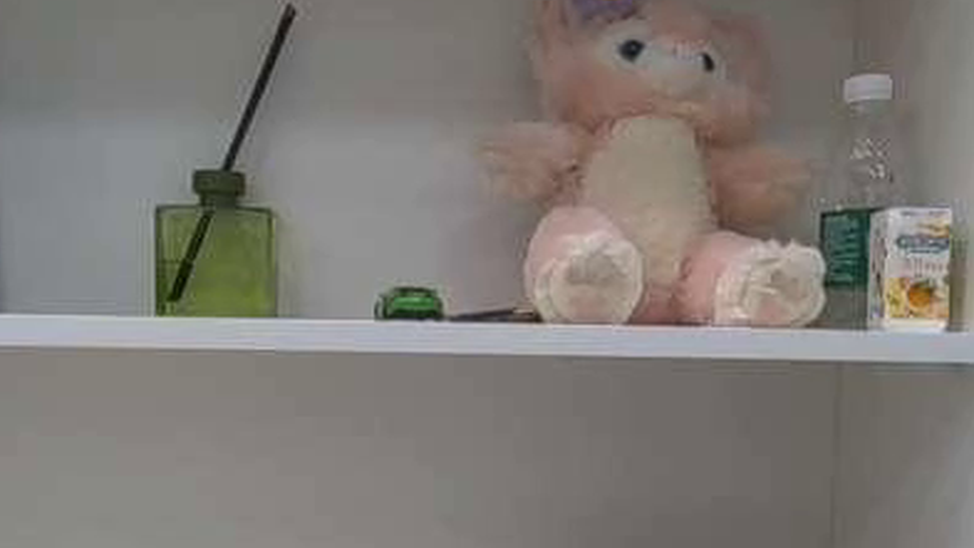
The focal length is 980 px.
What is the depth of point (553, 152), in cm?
69.2
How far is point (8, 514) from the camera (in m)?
0.799
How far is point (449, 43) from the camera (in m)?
0.781
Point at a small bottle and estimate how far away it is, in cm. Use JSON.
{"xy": [216, 241], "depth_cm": 75.2}
